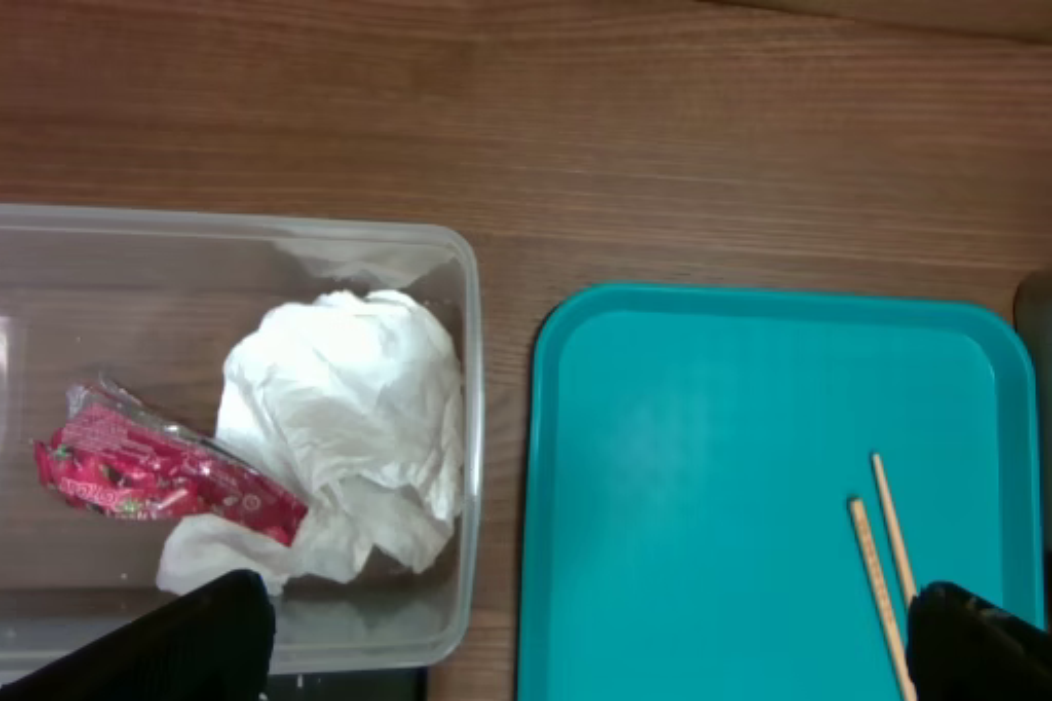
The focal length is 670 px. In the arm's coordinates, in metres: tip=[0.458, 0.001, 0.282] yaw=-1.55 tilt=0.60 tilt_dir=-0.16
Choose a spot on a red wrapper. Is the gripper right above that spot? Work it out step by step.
Red wrapper: at (132, 469)
Going straight down, the gripper lands at: (527, 501)
Gap right in the picture ≈ -0.195 m
Gap up in the picture ≈ 0.015 m
Picture right, in the arm's axes = (cos(yaw), sin(yaw)) = (cos(-1.55), sin(-1.55)) = (0.021, -1.000)
Picture up, in the arm's axes = (-sin(yaw), cos(yaw)) = (1.000, 0.021)
Move = gap right × picture right + gap up × picture up = -0.195 × (0.021, -1.000) + 0.015 × (1.000, 0.021) = (0.011, 0.195) m
Target = tip + move = (0.458, 0.001) + (0.011, 0.195) = (0.469, 0.196) m
Length of the move = √(0.011² + 0.195²) = 0.195 m
Lined up (within 0.02 m)? 0.195 ≥ 0.02, so no
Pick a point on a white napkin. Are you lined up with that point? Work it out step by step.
White napkin: at (342, 393)
Going straight down, the gripper lands at: (527, 501)
Gap right in the picture ≈ -0.099 m
Gap up in the picture ≈ 0.056 m
Picture right, in the arm's axes = (cos(yaw), sin(yaw)) = (cos(-1.55), sin(-1.55)) = (0.021, -1.000)
Picture up, in the arm's axes = (-sin(yaw), cos(yaw)) = (1.000, 0.021)
Move = gap right × picture right + gap up × picture up = -0.099 × (0.021, -1.000) + 0.056 × (1.000, 0.021) = (0.054, 0.100) m
Target = tip + move = (0.458, 0.001) + (0.054, 0.100) = (0.512, 0.101) m
Length of the move = √(0.054² + 0.100²) = 0.114 m
Lined up (within 0.02 m)? 0.114 ≥ 0.02, so no
